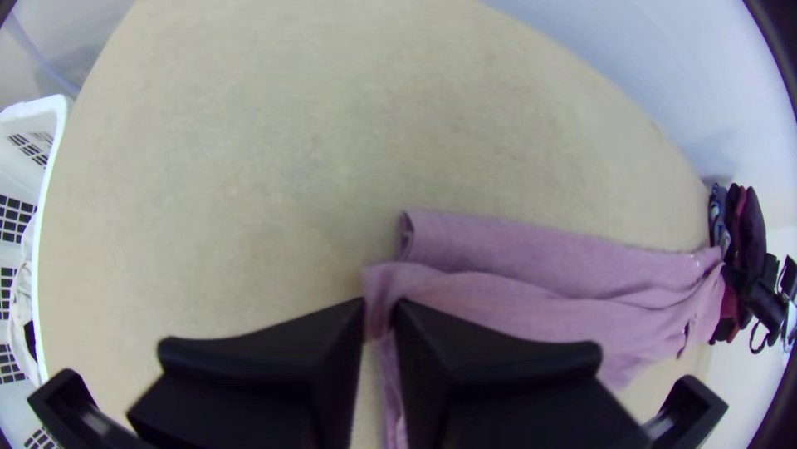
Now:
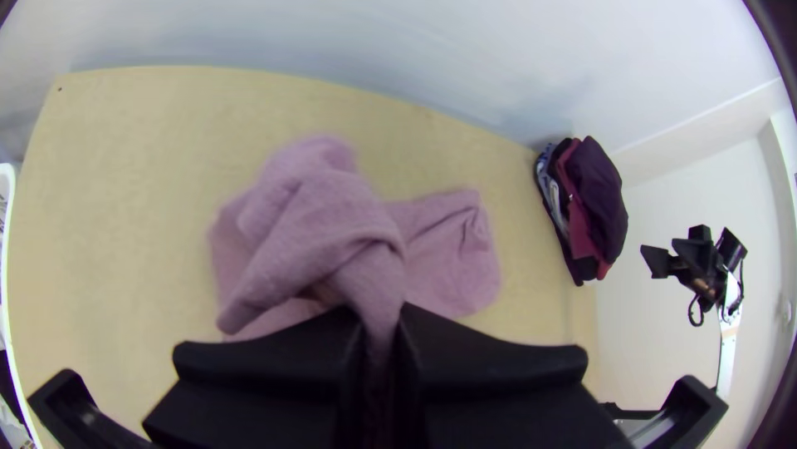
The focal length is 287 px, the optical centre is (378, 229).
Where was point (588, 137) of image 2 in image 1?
[749, 188]
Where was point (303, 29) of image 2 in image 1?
out of view
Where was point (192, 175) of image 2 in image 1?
[448, 151]
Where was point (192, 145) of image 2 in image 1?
[442, 96]
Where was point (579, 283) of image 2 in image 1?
[712, 342]
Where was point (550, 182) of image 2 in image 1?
[724, 232]
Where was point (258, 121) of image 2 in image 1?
[534, 90]
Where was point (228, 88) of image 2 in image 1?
[480, 26]
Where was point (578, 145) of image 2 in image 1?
[746, 199]
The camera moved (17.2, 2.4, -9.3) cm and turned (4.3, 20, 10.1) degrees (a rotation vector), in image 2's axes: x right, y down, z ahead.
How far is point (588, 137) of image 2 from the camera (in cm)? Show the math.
Match in image 1: (749, 188)
Lens distortion: too large to triangulate
Depth ~ 52.7 cm
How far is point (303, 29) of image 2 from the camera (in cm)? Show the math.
Match in image 1: out of view, so can't triangulate
Depth ~ 30.8 cm
